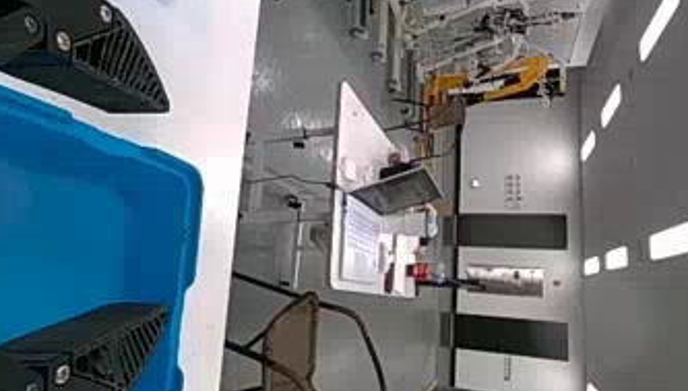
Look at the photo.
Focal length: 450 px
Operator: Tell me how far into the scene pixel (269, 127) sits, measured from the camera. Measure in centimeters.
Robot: 239.9
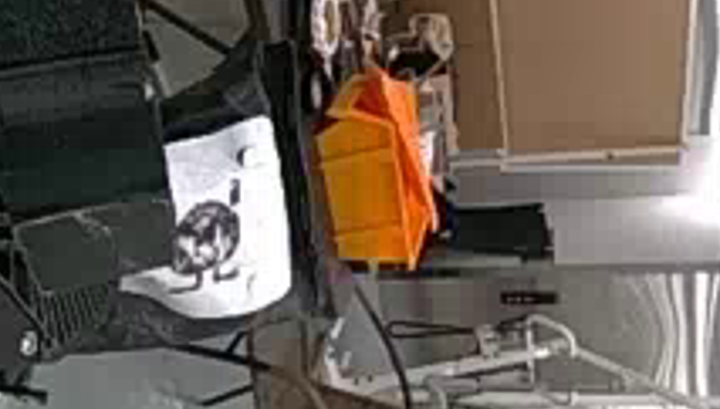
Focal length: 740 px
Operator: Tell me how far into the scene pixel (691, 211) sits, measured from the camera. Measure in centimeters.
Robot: 471.4
